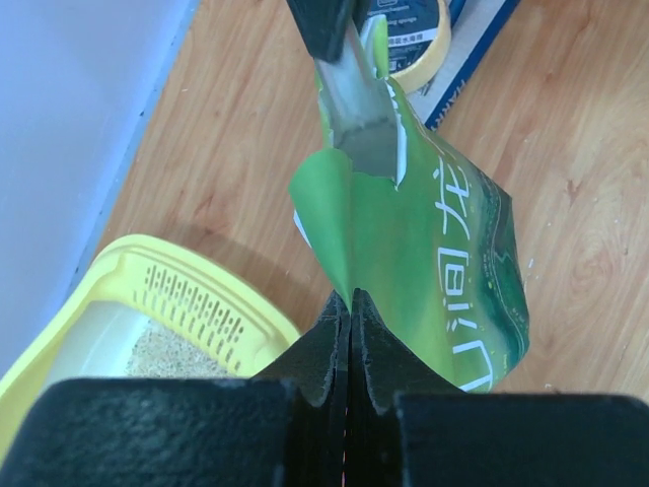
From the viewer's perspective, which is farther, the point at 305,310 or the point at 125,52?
the point at 125,52

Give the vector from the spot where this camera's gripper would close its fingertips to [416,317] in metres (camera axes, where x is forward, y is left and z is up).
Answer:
(0.028, -0.029, -0.011)

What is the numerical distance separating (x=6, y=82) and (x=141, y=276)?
9.84 inches

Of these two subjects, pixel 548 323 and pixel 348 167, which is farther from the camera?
pixel 548 323

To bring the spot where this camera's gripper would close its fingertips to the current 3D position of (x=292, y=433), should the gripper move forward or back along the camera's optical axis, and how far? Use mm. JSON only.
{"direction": "back", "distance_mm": 115}

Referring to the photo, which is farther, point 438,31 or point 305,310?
point 305,310

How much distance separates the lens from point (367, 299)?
5.19 inches

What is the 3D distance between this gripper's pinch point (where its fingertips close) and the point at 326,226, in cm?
2.7

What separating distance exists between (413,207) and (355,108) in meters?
0.051

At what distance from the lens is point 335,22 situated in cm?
18.8

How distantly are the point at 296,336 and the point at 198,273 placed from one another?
0.111 meters

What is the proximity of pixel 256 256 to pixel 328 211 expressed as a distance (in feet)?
1.182

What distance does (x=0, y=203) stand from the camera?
0.507m

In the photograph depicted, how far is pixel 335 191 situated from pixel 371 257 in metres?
0.028

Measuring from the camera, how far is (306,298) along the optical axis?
0.462 metres

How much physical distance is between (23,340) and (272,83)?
462 mm

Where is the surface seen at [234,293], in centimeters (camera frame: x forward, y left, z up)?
(39.4, 7.9, -4.5)

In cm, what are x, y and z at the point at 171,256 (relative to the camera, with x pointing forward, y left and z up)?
(42.7, 14.4, -1.2)

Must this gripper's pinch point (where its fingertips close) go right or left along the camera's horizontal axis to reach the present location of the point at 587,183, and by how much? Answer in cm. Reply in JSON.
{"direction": "right", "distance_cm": 22.5}

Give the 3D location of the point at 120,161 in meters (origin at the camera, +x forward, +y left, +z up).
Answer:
(0.610, 0.275, 0.110)

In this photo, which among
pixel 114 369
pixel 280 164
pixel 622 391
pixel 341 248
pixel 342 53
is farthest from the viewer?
pixel 114 369

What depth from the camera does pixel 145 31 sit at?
57.3 centimetres

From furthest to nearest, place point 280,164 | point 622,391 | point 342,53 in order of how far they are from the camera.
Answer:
1. point 280,164
2. point 622,391
3. point 342,53

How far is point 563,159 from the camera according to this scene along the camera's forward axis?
1.258ft

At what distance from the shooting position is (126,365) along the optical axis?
534mm

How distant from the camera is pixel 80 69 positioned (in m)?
0.525

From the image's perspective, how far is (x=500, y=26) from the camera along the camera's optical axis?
400mm
